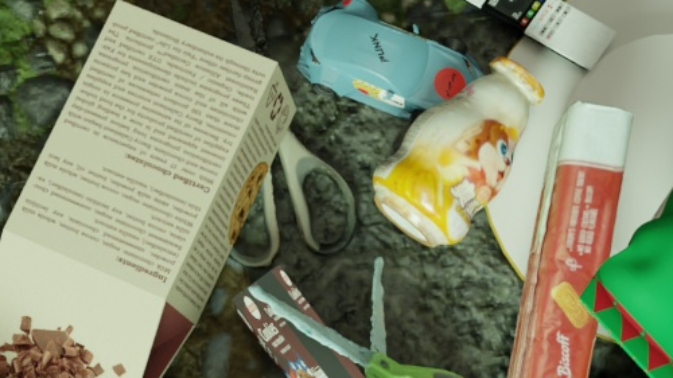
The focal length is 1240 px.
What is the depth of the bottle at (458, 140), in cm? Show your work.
Endpoints: (525, 68), (400, 230)
Physical span ≈ 11.5 cm
Span in the image = sqrt((525 - 400)^2 + (230 - 68)^2) = 205 px
Distance from the camera = focal length * physical span / span in the image = 1240 * 11.5 / 205 = 69.6 cm
